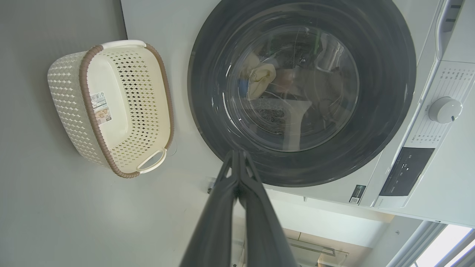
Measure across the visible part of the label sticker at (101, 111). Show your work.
True size ~ 7.7 cm
Edges: (96, 93), (105, 122)
Apparent size = sqrt((105 - 96)**2 + (122 - 93)**2) = 30 px
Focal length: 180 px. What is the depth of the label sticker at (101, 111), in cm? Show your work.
Depth = focal length * true size / apparent size = 180 * 7.7 / 30 = 46.2 cm
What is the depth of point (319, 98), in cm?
43.8
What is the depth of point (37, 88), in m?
0.33
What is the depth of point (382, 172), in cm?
43.8
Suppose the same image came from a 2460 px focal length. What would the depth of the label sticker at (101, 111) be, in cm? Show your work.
Depth = focal length * true size / apparent size = 2460 * 7.7 / 30 = 631.4 cm
